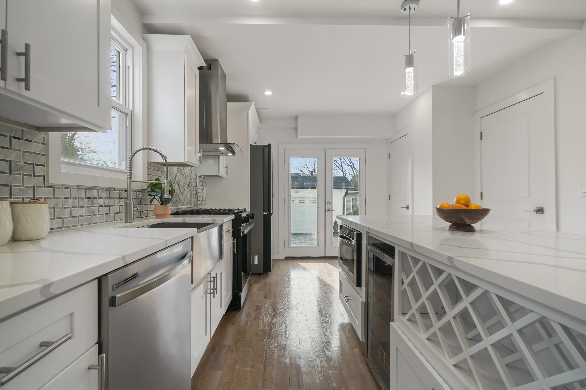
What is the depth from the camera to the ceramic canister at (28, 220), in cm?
106.3
